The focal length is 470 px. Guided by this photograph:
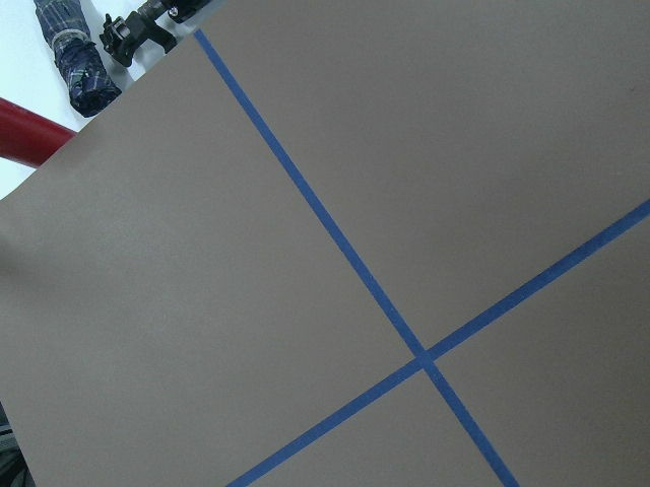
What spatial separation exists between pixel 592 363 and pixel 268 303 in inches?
10.52

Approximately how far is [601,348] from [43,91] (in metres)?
0.722

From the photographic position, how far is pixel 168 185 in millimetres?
478

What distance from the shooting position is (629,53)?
374mm

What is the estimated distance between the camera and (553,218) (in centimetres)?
37.5

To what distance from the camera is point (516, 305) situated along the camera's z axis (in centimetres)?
37.5

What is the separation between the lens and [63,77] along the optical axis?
602 mm

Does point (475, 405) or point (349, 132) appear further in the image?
point (349, 132)

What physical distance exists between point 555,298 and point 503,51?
0.212 metres

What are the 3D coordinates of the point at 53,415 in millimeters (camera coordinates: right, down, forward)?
(-279, 174, 482)

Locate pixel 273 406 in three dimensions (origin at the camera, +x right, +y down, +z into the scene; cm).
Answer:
(-4.6, 14.2, 41.9)

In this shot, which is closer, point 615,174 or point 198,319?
point 615,174

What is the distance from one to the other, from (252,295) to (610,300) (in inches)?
11.62

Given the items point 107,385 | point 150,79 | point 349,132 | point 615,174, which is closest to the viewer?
point 615,174

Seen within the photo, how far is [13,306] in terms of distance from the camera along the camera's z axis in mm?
513

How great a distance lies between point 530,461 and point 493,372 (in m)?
0.069

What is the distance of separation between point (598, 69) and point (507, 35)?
3.10 inches

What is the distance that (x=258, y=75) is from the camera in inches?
18.26

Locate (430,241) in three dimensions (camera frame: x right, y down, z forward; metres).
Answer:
(0.088, -0.004, 0.399)

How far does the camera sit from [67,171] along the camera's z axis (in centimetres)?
51.5

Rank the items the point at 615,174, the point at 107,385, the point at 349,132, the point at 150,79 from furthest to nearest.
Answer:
the point at 150,79 → the point at 107,385 → the point at 349,132 → the point at 615,174

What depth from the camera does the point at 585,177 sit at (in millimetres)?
372

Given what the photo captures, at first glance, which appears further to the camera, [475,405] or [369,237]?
[369,237]
